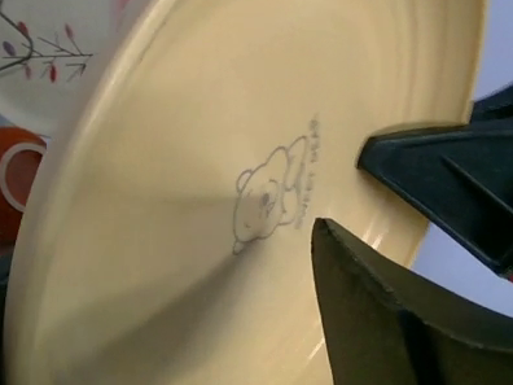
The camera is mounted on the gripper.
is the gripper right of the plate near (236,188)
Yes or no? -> no
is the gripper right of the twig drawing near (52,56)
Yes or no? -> yes
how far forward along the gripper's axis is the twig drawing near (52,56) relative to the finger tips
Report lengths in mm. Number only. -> 220
